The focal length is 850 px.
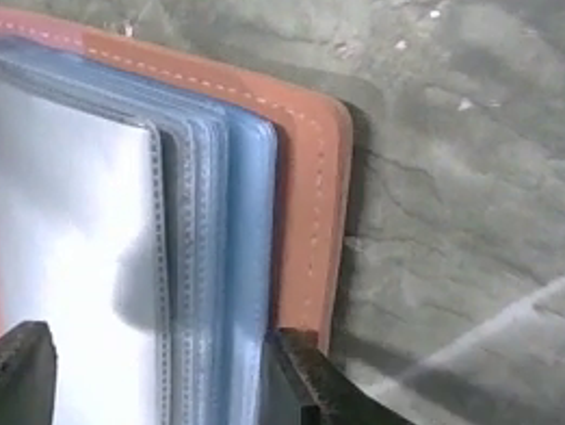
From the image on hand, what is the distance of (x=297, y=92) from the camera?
0.138 metres

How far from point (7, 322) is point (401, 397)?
0.302 ft

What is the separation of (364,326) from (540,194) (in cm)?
4.1

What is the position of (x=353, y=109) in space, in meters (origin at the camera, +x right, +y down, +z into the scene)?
(0.011, -0.016, 0.137)

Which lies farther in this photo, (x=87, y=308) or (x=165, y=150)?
(x=87, y=308)

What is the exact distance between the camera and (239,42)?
5.67 inches

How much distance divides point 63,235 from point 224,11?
0.052 meters

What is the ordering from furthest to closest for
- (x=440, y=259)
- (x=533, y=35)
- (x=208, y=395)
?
(x=208, y=395) > (x=440, y=259) > (x=533, y=35)

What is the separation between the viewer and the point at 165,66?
0.152 metres

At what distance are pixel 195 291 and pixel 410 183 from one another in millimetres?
42

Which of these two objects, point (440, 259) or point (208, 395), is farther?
point (208, 395)

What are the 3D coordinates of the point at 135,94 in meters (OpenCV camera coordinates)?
(-0.026, -0.021, 0.150)

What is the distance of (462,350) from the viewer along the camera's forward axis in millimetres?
143

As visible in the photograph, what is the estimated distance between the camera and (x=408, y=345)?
0.148 meters

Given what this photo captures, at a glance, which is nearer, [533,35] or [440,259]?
[533,35]

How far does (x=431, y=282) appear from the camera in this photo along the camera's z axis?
14.1 centimetres

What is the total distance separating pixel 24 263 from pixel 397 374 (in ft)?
0.260

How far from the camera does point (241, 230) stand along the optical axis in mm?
146

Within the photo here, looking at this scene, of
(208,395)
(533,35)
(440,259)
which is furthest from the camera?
(208,395)

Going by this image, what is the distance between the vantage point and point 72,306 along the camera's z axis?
168 mm

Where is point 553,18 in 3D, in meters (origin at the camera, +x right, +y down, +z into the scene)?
(0.035, -0.025, 0.116)

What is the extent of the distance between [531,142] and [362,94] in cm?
2.7

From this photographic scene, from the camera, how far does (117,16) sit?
156 millimetres
